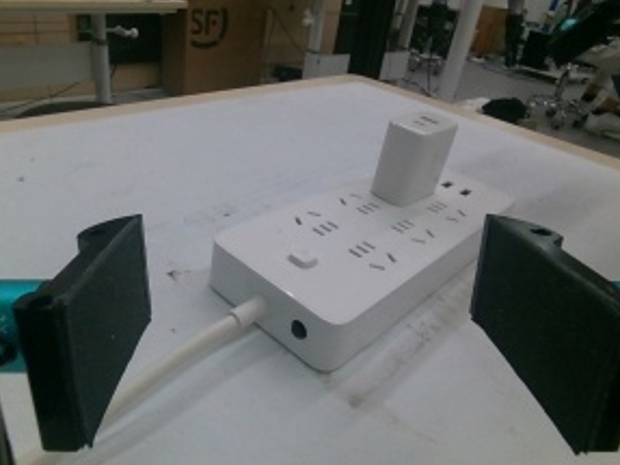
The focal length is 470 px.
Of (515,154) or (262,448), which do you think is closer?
(262,448)

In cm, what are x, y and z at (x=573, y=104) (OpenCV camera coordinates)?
(185.5, -90.2, 348.5)

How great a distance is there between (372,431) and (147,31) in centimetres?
277.5

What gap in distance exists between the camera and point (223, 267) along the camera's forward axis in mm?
236

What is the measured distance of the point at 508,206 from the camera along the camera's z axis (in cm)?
33.3

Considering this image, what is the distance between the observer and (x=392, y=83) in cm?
277.6

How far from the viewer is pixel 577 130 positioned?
10.646 ft

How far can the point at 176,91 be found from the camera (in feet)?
8.625

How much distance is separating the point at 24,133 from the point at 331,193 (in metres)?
0.277

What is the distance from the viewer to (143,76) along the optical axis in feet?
8.609

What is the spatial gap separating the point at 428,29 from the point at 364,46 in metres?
1.949

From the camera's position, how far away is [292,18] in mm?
2749

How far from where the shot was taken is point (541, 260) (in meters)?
0.089

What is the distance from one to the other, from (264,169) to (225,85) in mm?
2525

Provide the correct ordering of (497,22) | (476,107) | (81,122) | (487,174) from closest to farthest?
(81,122), (487,174), (476,107), (497,22)

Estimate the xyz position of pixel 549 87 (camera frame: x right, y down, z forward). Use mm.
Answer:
(1882, -1143, 3876)

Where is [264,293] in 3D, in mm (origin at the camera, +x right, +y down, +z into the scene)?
(-22, 28, 220)

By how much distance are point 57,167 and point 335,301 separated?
253mm

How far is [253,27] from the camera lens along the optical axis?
269.1 cm

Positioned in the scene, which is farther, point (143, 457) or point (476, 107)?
point (476, 107)

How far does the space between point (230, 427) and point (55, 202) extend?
20.6cm

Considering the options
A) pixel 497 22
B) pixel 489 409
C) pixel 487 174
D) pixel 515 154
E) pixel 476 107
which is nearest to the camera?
pixel 489 409

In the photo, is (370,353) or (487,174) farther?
(487,174)
